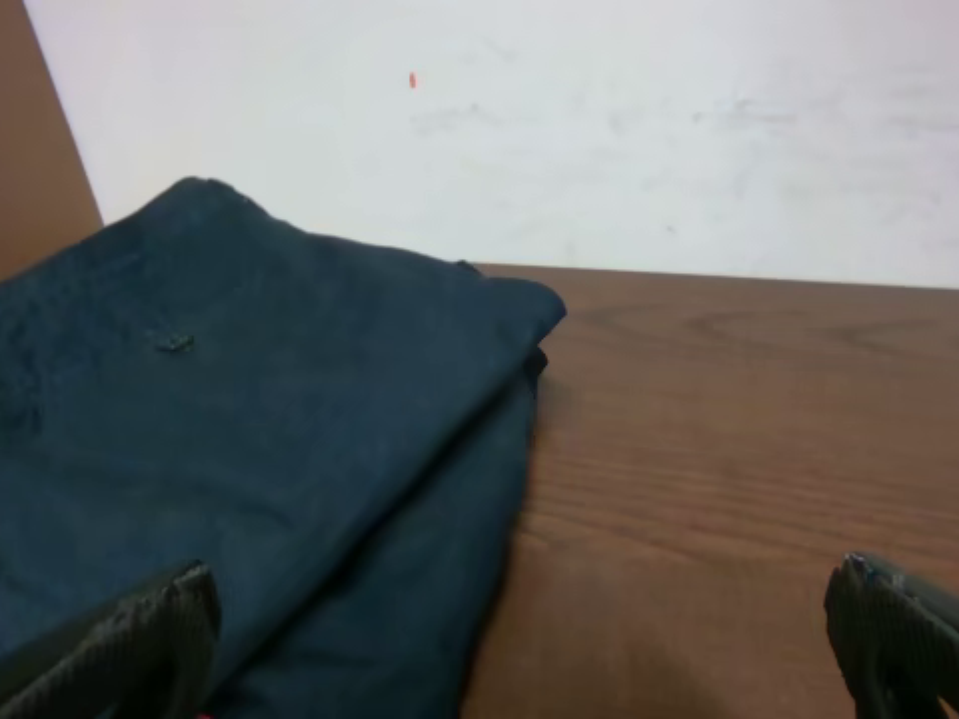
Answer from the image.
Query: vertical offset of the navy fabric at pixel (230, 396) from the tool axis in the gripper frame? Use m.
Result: Down by 0.056m
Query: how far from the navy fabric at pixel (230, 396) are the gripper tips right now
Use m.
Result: Roughly 0.207m
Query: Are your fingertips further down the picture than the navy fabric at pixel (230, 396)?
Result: Yes
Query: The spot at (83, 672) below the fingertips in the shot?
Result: Yes
